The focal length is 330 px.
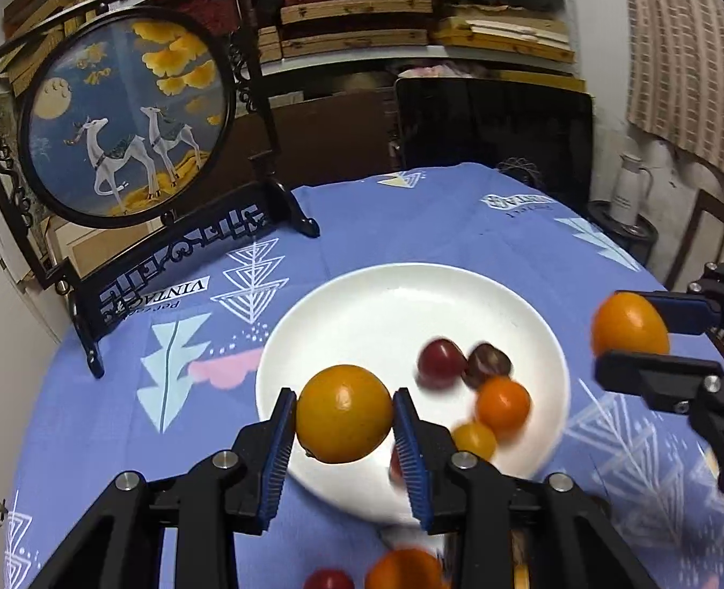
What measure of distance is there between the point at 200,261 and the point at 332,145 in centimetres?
82.1

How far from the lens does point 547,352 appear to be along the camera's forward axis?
251 mm

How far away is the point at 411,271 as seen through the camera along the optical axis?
0.35m

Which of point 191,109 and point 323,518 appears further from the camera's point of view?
point 191,109

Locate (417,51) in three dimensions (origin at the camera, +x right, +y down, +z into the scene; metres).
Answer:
(0.219, -0.912, 0.983)

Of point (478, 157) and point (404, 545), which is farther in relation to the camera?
point (478, 157)

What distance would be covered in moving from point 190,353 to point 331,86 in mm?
1116

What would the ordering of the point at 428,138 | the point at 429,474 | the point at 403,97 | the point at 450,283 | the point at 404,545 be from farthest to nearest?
1. the point at 428,138
2. the point at 403,97
3. the point at 450,283
4. the point at 404,545
5. the point at 429,474

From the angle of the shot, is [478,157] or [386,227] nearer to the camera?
[386,227]

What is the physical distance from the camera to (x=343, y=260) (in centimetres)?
43.5

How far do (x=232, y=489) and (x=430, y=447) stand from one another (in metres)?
0.05

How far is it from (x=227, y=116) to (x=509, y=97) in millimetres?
1116

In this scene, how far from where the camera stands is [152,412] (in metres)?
0.27

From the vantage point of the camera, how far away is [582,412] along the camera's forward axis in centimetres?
22.5

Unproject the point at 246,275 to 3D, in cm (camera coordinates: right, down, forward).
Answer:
(-15.8, -2.7, 43.6)

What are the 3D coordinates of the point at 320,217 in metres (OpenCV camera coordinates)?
(-0.069, -0.131, 0.546)

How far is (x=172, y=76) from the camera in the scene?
0.31 m

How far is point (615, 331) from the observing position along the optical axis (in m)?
0.09

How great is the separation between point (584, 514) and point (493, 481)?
0.084 ft

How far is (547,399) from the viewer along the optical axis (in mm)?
223

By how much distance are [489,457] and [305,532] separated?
0.14m

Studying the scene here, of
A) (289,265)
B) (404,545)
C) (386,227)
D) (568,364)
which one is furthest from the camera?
(386,227)

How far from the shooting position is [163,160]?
0.35 m
